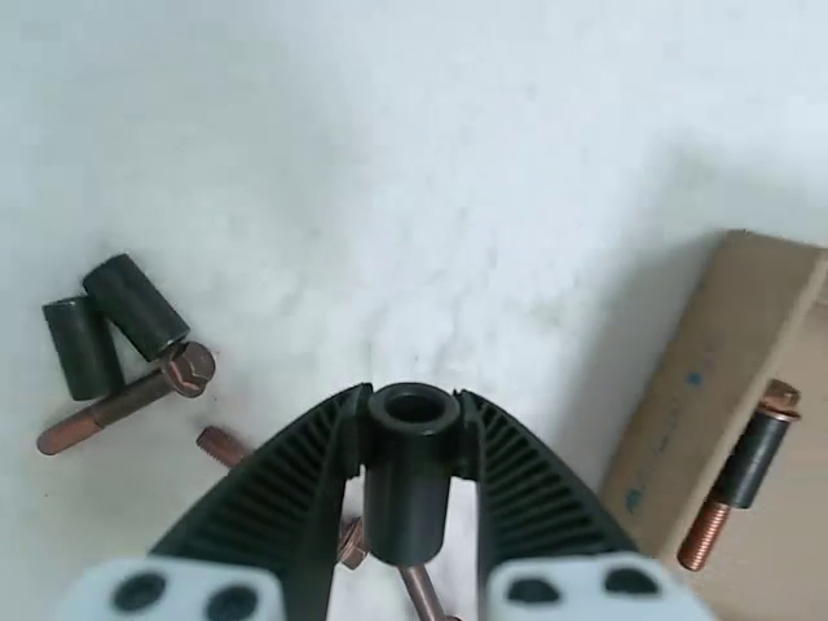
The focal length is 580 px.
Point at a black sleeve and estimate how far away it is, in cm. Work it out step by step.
Position in the image: (408, 497)
Edges: (410, 567), (416, 384)
Size in the image = √((416 − 410)² + (567 − 384)²) = 183 px
Actual size ≈ 4.1 cm
Distance from the camera = focal length × actual size / size in the image = 580 × 4.1 / 183 = 13.0 cm
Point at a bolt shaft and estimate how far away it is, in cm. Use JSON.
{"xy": [426, 594], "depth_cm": 21.6}
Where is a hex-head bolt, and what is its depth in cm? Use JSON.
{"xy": [123, 400], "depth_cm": 20.0}
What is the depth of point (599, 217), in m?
0.19
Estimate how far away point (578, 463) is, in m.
0.22
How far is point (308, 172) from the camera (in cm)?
18.9
